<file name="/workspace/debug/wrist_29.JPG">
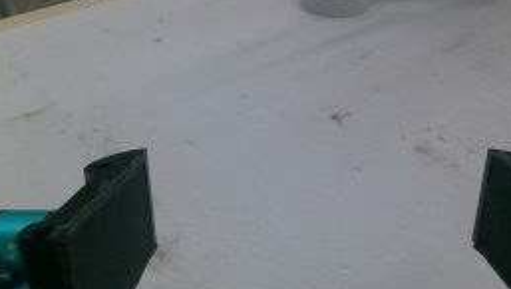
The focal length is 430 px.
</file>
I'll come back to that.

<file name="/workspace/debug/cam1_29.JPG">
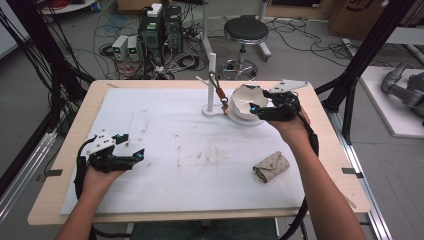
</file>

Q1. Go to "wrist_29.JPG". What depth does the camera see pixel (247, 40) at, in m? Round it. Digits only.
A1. 0.33

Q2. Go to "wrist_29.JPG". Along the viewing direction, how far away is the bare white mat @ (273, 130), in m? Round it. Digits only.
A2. 0.24

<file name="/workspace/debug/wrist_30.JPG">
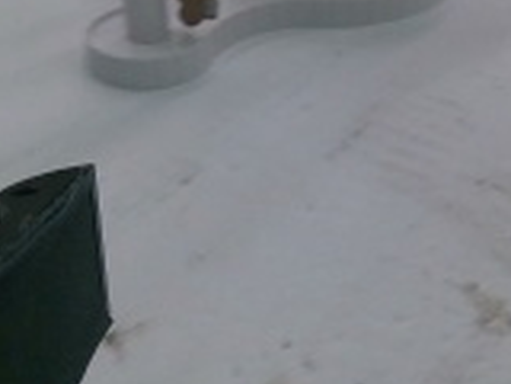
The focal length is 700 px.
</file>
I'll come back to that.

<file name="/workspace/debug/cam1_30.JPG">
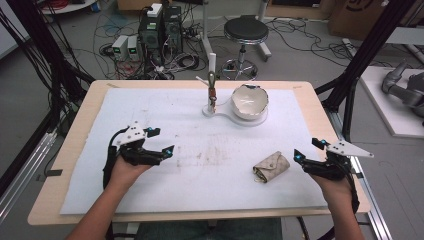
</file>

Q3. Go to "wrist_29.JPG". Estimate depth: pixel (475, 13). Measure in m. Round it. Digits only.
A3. 0.36

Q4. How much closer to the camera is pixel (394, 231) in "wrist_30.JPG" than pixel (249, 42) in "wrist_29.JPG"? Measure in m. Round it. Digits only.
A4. 0.08

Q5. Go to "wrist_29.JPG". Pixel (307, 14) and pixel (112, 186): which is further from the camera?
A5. pixel (307, 14)

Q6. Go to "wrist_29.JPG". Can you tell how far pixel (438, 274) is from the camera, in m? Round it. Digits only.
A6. 0.17

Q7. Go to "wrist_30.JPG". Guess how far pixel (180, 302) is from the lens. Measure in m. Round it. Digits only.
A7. 0.22

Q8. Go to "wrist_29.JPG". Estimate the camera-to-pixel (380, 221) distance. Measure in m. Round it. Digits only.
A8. 0.19

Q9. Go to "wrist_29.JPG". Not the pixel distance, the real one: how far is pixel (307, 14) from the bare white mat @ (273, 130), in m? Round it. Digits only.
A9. 0.16

